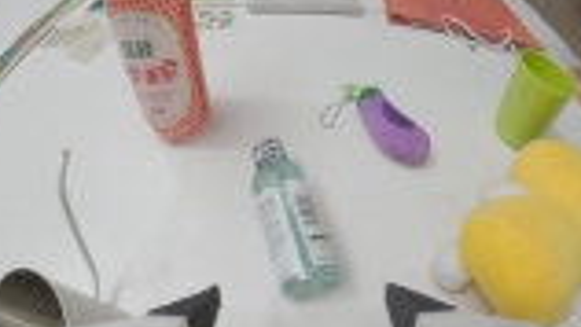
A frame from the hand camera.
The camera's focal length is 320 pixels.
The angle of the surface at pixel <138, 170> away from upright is 90°.
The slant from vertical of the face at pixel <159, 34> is 0°.
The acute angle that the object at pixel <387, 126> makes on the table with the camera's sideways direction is 64°.
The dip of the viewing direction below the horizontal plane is 54°.
